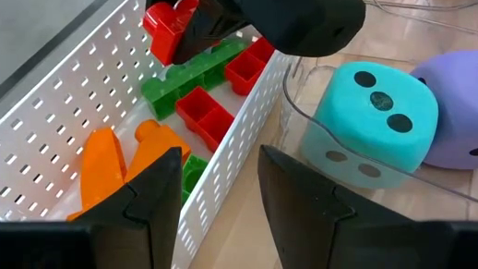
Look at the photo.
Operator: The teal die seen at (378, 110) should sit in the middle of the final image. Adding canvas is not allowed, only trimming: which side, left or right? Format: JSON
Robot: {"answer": "left"}
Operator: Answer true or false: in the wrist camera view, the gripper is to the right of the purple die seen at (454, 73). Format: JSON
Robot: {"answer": "false"}
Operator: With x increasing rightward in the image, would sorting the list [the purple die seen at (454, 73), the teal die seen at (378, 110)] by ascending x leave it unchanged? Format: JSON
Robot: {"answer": "no"}
